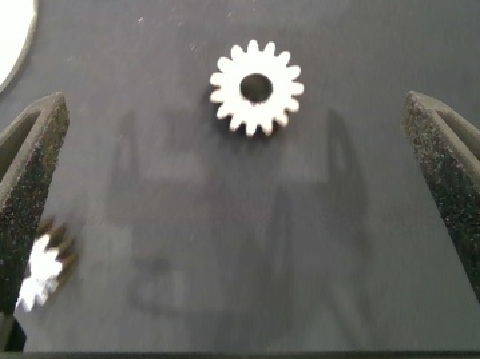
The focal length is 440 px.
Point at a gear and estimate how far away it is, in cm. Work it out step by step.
Pixel: (258, 90)
Edge pixels: (256, 42), (256, 130)
Size in pixels = 130 − 42 = 88 px
Actual size ≈ 4.1 cm
Distance = focal length × actual size / size in pixels = 440 × 4.1 / 88 = 20.5 cm
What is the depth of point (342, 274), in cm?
22.5
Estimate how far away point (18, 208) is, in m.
0.092
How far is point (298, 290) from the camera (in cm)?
22.7
